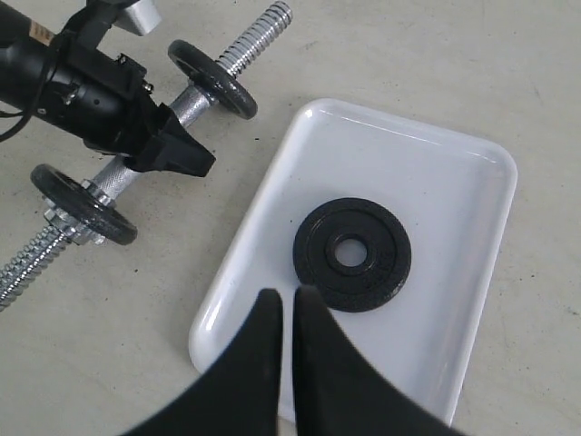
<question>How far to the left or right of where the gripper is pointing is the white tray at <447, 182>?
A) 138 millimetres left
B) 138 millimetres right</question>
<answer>B)</answer>
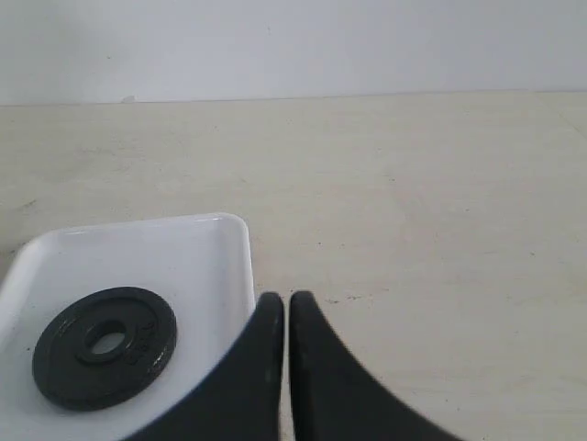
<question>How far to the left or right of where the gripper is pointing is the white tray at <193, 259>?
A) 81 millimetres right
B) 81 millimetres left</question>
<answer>B)</answer>
